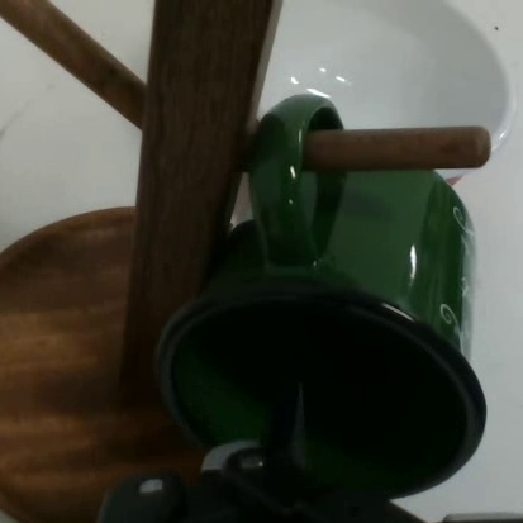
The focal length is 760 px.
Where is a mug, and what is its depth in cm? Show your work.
Pixel: (337, 296)
Edge pixels: (225, 253), (470, 366)
Size in the image = √((470 - 225)² + (366 - 253)²) = 270 px
True size ≈ 7.0 cm
Distance = focal length × true size / size in the image = 760 × 7.0 / 270 = 19.7 cm
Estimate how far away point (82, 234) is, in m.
0.307
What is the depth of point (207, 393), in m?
0.226
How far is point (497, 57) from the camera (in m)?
0.373
